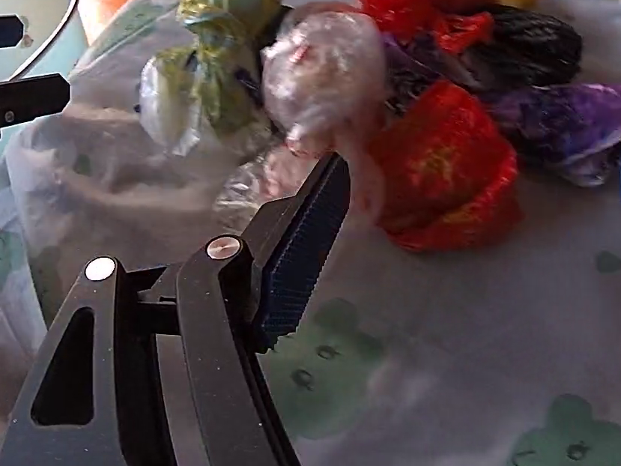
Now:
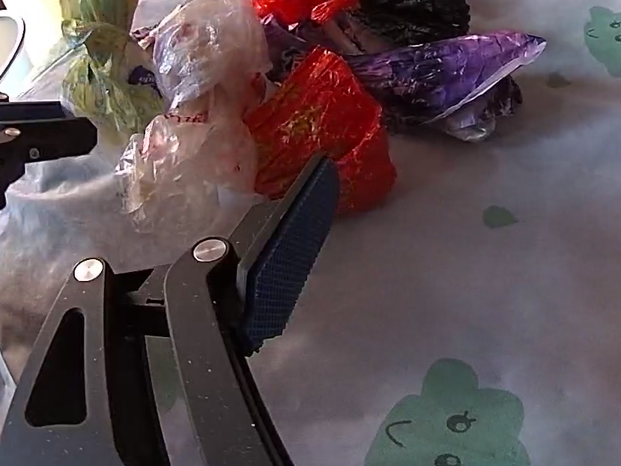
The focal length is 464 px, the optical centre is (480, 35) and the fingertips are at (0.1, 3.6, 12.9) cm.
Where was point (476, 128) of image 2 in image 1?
[594, 176]
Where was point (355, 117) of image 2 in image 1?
[488, 160]
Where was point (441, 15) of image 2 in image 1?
[561, 55]
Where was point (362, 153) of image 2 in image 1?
[497, 197]
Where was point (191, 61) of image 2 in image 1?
[318, 91]
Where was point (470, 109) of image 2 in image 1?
[591, 158]
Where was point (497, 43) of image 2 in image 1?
out of view
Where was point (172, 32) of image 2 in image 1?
[291, 54]
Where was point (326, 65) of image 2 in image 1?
[456, 101]
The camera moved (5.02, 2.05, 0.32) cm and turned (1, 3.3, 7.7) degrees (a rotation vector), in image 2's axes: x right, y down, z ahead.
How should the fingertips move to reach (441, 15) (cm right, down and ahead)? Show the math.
In image 1: (561, 55)
Lens distortion: small
With the camera's turn undone = (561, 55) rotated by (-1, -3.3, -7.7) degrees = (536, 54)
Disparity in x = 536 - 441 = 95 px
Pixels from centre = 536 - 480 = 56 px
Depth = (focal length * move right - pixels from centre * move ahead) / disparity = (464 * 5.02 - 56 * 0.32) / 95 = (2329.28 - 17.92) / 95 = 2311.36 / 95 = 24.3 cm
Right of the camera = (x - centre x) * depth / focal length = (441 - 480) * 24.3 / 464 = -2.0 cm
Down from the camera = (y - centre y) * depth / focal length = (15 - 35) * 24.3 / 464 = -1.0 cm
Offset = (right, down, depth) - fingertips = (-2.0, -1.0, 24.3) - (0.1, 3.6, 12.9) = (-2.1, -4.6, 11.4) cm
Between the fingers? no
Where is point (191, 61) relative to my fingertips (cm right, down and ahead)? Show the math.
In image 1: (318, 91)
Lens distortion: too large to triangulate
Estimated depth: about 15.8 cm
Right of the camera: about -11.5 cm
Down from the camera: about 1.0 cm
Offset = (right, down, depth) - fingertips = (-11.5, 1.0, 15.8) - (0.1, 3.6, 12.9) = (-11.6, -2.6, 2.9) cm
Between the fingers? no
